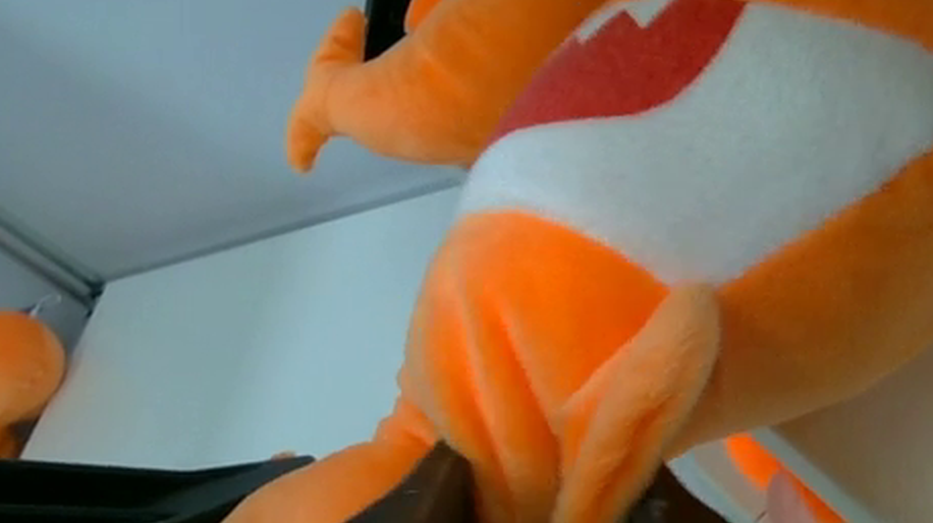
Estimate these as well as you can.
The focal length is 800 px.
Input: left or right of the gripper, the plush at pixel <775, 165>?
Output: Looks like right.
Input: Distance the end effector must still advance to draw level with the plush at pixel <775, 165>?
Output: Around 2.0 cm to go.
